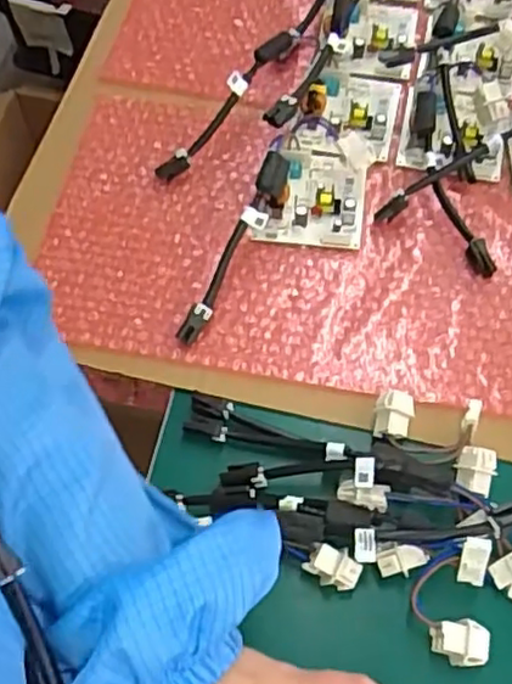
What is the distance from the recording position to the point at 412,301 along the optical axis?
1.857 feet

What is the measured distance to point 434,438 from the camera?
51.0cm

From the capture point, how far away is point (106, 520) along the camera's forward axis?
0.330 metres

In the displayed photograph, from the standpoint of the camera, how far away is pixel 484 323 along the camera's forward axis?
0.554m

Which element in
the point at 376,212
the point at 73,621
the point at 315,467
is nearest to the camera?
the point at 73,621

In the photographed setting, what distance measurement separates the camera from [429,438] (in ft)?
1.671

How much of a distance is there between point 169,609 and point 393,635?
0.718 feet

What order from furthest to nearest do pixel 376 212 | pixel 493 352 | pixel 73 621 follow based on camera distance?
pixel 376 212 > pixel 493 352 > pixel 73 621

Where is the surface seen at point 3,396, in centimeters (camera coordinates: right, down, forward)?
(-10.7, 2.3, 32.2)

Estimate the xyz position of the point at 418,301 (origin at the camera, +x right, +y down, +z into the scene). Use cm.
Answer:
(12.3, -3.0, 56.6)

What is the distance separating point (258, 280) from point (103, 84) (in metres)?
0.239

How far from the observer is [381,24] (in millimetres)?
714

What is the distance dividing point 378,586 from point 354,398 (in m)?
0.130

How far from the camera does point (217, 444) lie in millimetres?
512

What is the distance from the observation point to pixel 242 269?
1.895 feet

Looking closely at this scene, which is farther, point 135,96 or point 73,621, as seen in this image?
point 135,96

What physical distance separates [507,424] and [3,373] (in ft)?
1.119

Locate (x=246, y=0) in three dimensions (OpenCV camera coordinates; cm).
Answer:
(-0.8, -32.1, 73.9)

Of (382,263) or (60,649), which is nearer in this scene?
(60,649)

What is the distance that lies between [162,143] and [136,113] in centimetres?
4.1

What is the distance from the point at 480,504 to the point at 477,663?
0.319 feet

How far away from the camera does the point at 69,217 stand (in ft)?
1.978

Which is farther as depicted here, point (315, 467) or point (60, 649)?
point (315, 467)
